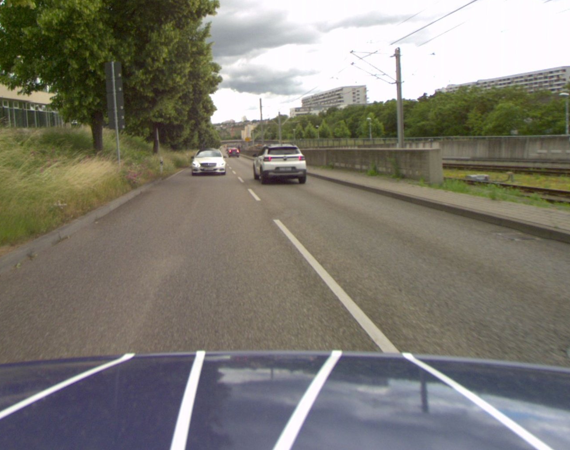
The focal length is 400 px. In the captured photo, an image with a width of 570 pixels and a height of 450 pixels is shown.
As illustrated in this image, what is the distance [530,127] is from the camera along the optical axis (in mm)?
66825

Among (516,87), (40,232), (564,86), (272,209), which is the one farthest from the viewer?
(516,87)

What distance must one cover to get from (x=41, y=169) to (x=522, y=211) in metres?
11.6

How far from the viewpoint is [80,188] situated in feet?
26.8

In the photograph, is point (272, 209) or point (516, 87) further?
point (516, 87)

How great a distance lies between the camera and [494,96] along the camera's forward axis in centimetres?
7561

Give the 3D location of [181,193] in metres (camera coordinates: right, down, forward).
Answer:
(-3.66, -1.03, 13.68)

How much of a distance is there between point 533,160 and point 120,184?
901 inches

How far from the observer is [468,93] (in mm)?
82176

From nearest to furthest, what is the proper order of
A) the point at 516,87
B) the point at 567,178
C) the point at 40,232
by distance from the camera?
the point at 40,232, the point at 567,178, the point at 516,87

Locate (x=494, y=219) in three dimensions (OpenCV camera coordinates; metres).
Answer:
(3.73, -0.18, 8.55)

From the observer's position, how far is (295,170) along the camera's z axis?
1438 centimetres

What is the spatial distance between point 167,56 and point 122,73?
2142mm

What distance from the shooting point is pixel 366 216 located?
9.66 m

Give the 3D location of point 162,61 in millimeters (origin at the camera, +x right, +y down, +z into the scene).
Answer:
(-4602, -6064, 13807)

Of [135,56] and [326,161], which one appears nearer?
[135,56]

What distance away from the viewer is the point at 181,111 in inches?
1149

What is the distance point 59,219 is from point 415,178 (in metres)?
11.1

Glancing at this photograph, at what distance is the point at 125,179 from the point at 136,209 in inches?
109

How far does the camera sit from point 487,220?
8.45 m

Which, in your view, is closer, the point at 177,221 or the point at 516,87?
the point at 177,221

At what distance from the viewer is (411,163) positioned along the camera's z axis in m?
14.4

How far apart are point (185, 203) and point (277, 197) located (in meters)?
3.03
